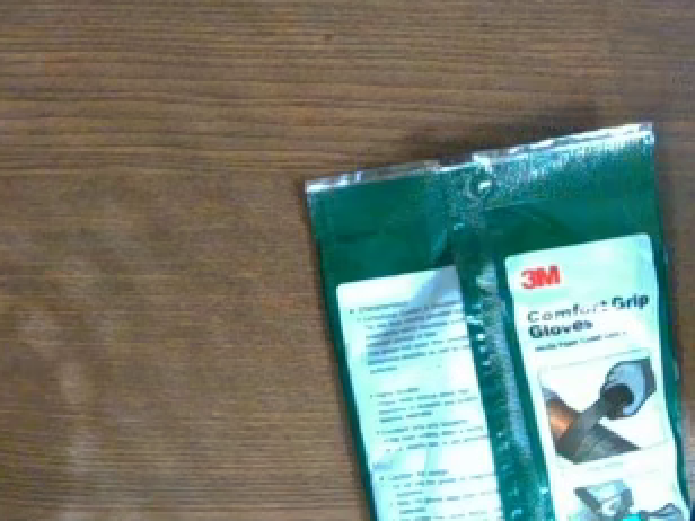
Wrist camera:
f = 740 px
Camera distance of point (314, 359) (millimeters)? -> 313 mm, roughly.
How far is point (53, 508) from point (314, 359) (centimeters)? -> 12.8 cm
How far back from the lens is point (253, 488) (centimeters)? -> Around 31.2 cm.
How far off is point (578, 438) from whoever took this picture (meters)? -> Depth: 0.296 m.
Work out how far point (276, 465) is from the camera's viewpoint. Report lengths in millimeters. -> 312 mm from the camera.
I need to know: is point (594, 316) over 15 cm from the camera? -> Yes
